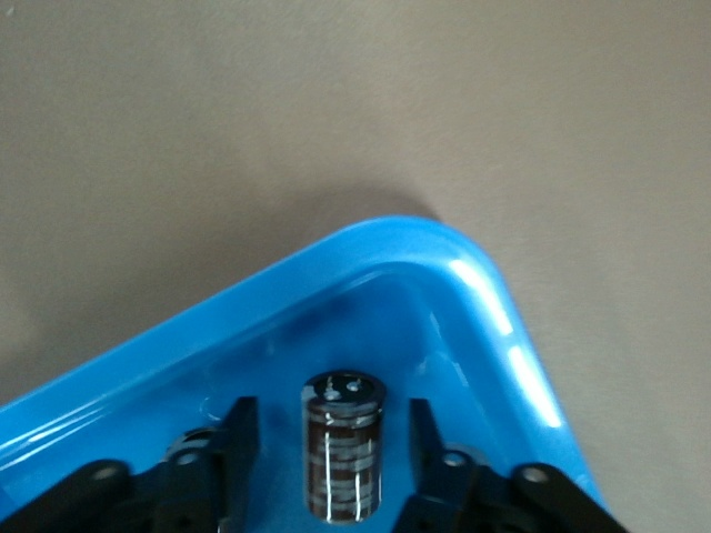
The surface at (66, 76) has a depth from the camera of 14 cm.
distance from the electrolytic capacitor at (342, 446) to the surface at (66, 76) is roughly 15 cm
The camera is separated from the electrolytic capacitor at (342, 446) by 13 cm.
The distance from the camera to the surface at (334, 170) is 15 cm.
In camera coordinates, the surface at (22, 182) has a depth of 15 cm.
From the viewpoint of this photo, the surface at (412, 452) is 15 cm away.
The surface at (439, 81) is at a depth of 14 cm.
Comparing how far the surface at (617, 370) and the surface at (309, 248) are from the camera, the farther is the surface at (617, 370).
